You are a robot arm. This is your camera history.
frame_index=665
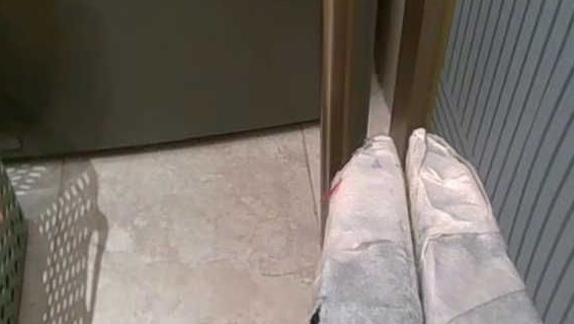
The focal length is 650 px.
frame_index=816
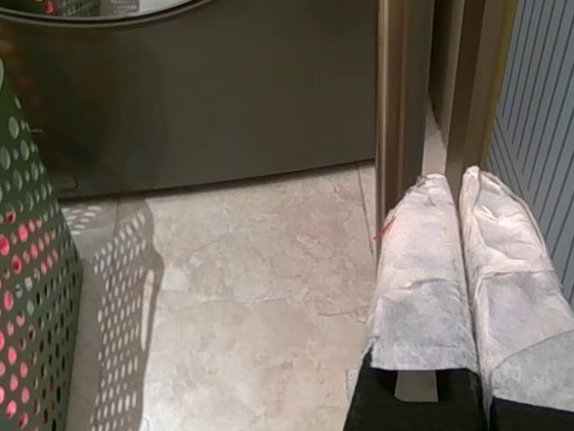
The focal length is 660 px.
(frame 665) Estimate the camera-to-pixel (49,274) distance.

about 0.83 m

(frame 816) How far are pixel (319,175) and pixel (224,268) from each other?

about 0.20 m

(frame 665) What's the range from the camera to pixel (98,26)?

about 0.77 m

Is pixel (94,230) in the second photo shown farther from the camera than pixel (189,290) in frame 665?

yes

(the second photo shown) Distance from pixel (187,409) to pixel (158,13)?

about 0.43 m

